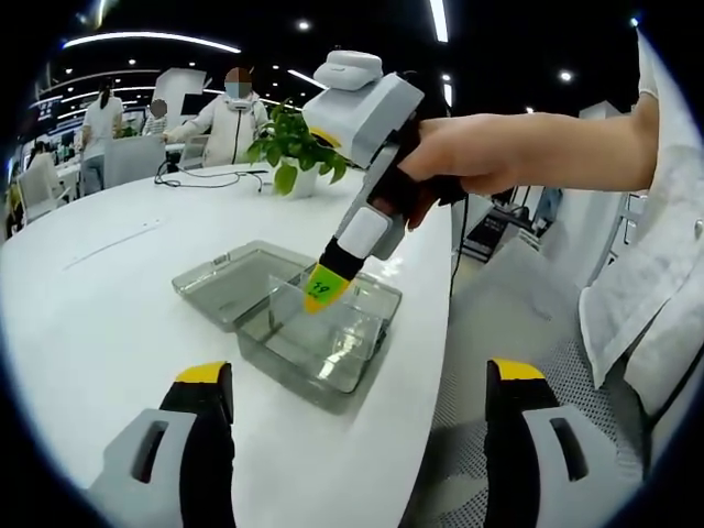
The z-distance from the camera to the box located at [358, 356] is 22.9 cm.
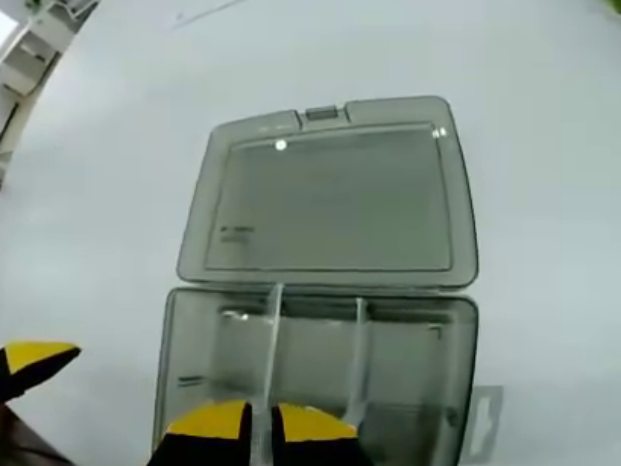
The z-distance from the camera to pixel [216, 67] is 29.1 cm.
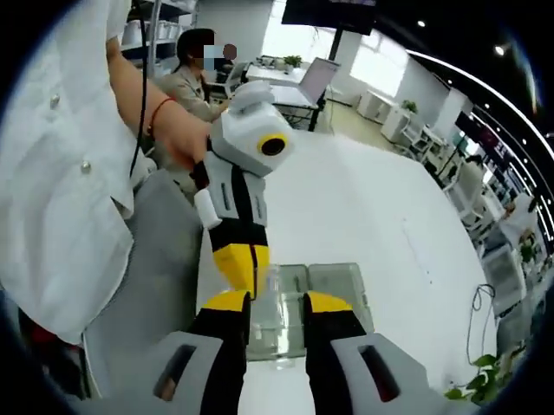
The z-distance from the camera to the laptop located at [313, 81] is 74.5 cm.
